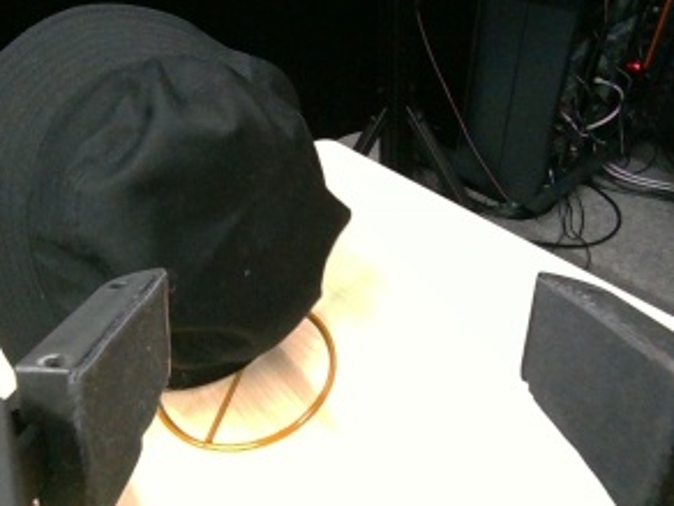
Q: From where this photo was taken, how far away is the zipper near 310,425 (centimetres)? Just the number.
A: not found
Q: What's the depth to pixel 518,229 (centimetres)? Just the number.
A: 156.2
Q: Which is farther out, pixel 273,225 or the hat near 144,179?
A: pixel 273,225
